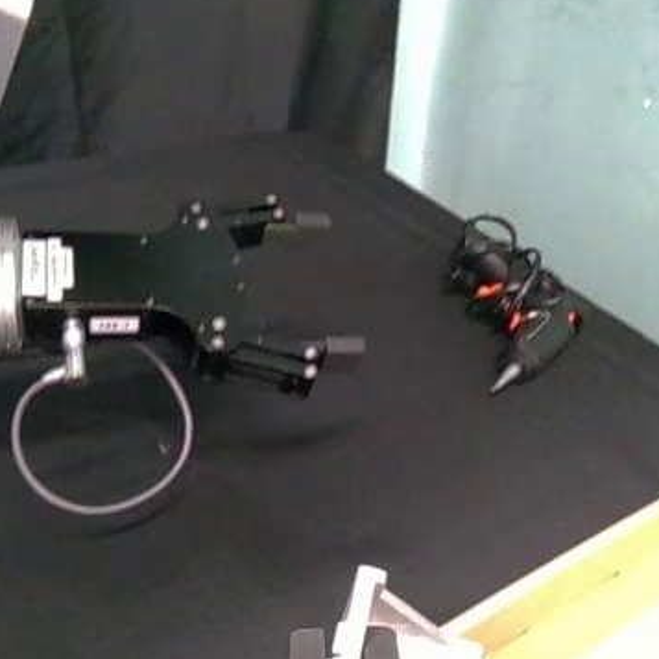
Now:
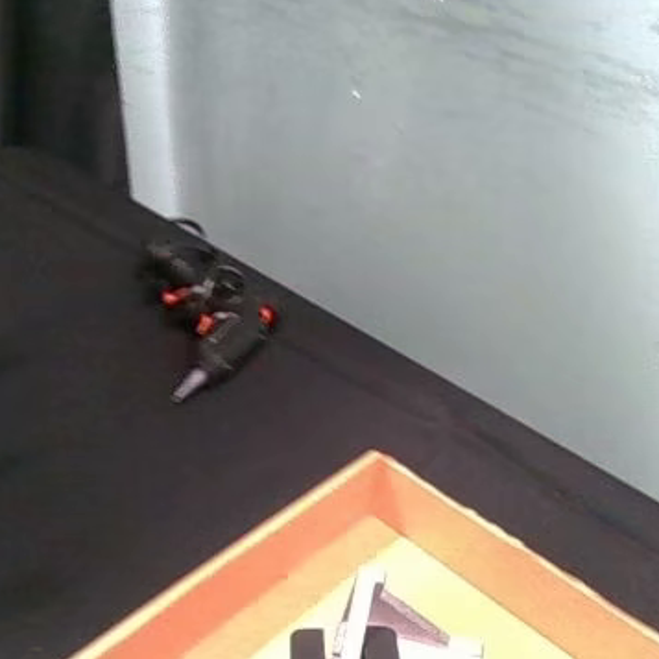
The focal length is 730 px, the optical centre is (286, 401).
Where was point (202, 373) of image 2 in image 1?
[517, 368]
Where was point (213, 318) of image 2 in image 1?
[523, 316]
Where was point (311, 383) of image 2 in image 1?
[618, 391]
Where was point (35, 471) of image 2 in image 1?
[368, 437]
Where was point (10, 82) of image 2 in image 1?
[303, 70]
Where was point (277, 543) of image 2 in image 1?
[626, 540]
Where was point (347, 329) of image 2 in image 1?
[649, 343]
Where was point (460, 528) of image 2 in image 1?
out of view
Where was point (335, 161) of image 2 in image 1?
[608, 170]
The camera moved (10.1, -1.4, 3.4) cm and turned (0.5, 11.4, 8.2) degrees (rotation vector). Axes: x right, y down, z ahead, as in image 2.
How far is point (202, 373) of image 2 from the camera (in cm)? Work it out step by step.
Match in image 1: (517, 368)
Lens distortion: small
Corrected for the turn = (517, 368) rotated by (-0.5, -11.4, -8.2) degrees = (359, 354)
Disparity in x = 359 − 202 = 157 px
Pixels from centre = 359 − 286 = 73 px
Depth = (focal length × move right − pixels from centre × move ahead) ÷ disparity = (730 × 10.1 − 73 × 3.4) ÷ 157 = (7373 − 248.2) ÷ 157 = 7124.8 ÷ 157 = 45.4 cm
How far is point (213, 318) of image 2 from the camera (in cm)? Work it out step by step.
Match in image 1: (523, 316)
Lens distortion: small
Corrected for the turn = (523, 316) rotated by (-0.5, -11.4, -8.2) degrees = (357, 304)
Disparity in x = 357 − 213 = 144 px
Pixels from centre = 357 − 286 = 71 px
Depth = (focal length × move right − pixels from centre × move ahead) ÷ disparity = (730 × 10.1 − 71 × 3.4) ÷ 144 = (7373 − 241.4) ÷ 144 = 7131.6 ÷ 144 = 49.5 cm
